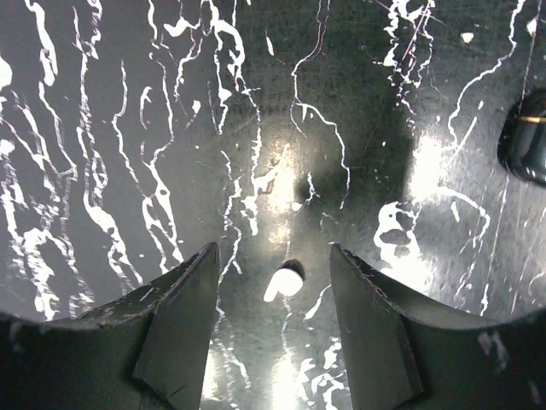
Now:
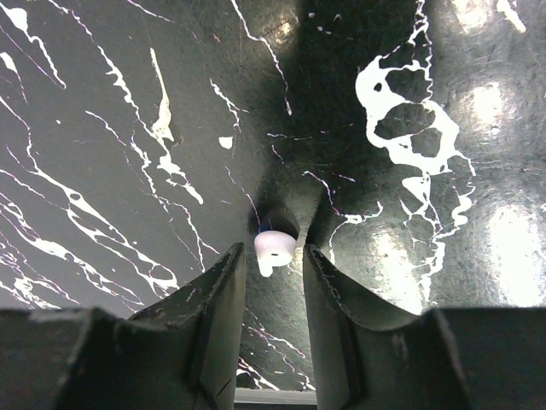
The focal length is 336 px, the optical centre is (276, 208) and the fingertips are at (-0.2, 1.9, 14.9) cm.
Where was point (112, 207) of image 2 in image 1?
[185, 210]
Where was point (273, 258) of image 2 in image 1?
[280, 288]
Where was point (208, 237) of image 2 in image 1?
[241, 259]
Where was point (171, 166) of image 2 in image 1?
[252, 204]
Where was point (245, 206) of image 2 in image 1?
[281, 248]
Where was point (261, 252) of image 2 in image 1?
[274, 282]
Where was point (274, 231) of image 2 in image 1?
[291, 270]
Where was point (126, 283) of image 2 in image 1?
[142, 270]
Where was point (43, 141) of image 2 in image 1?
[174, 151]
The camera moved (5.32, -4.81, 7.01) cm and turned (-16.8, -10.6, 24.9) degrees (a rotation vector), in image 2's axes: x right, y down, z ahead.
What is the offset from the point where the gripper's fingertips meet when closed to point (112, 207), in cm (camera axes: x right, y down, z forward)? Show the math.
Same point in image 1: (185, 210)
Lens distortion: small
Corrected for the turn = (185, 210) rotated by (16.8, 10.6, -24.9) degrees = (234, 139)
Shift in x = 234 - 112 = 122 px
Pixels from centre = 234 - 276 = -42 px
Depth = (focal length × move right - pixels from centre × move ahead) / shift = (336 × 5.32 - (-42) × 7.01) / 122 = (1787.52 - (-294.42)) / 122 = 2081.94 / 122 = 17.1 cm
Right of the camera = (x - centre x) × depth / focal length = (112 - 276) × 17.1 / 336 = -8.3 cm
Down from the camera = (y - centre y) × depth / focal length = (207 - 208) × 17.1 / 336 = -0.1 cm
From the fingertips = (right, down, depth) - fingertips = (-8.3, -0.1, 17.1) - (-0.2, 1.9, 14.9) = (-8.1, -2.0, 2.2) cm
Would closing now pinch that exact spot? no
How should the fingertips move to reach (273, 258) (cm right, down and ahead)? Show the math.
Same point in image 1: (280, 288)
Lens distortion: small
Corrected for the turn = (280, 288) rotated by (16.8, 10.6, -24.9) degrees = (353, 169)
Shift in y = 169 - 258 = -89 px
Pixels from centre = 169 - 208 = -39 px
Depth = (focal length × move down - pixels from centre × move ahead) / shift = (336 × (-4.81) - (-39) × 7.01) / (-89) = (-1616.16 - (-273.39)) / (-89) = -1342.77 / (-89) = 15.1 cm
Right of the camera = (x - centre x) × depth / focal length = (273 - 276) × 15.1 / 336 = -0.1 cm
Down from the camera = (y - centre y) × depth / focal length = (258 - 208) × 15.1 / 336 = 2.2 cm
From the fingertips = (right, down, depth) - fingertips = (-0.1, 2.2, 15.1) - (-0.2, 1.9, 14.9) = (0.1, 0.3, 0.2) cm
Would closing now pinch that exact spot? yes
